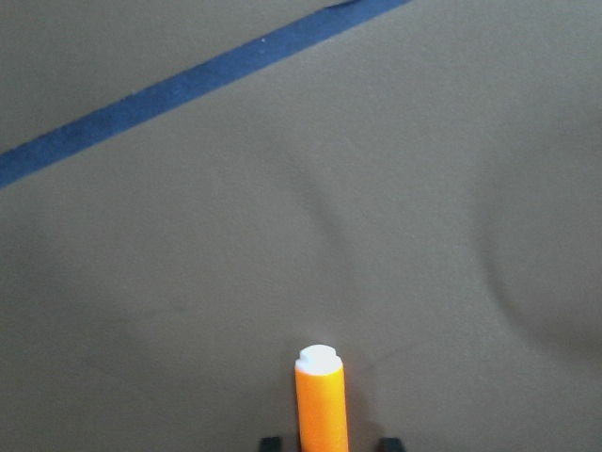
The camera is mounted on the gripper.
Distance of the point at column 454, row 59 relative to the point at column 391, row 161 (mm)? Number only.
42
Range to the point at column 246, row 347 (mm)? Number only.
150
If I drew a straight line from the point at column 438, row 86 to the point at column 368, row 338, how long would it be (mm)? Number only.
92
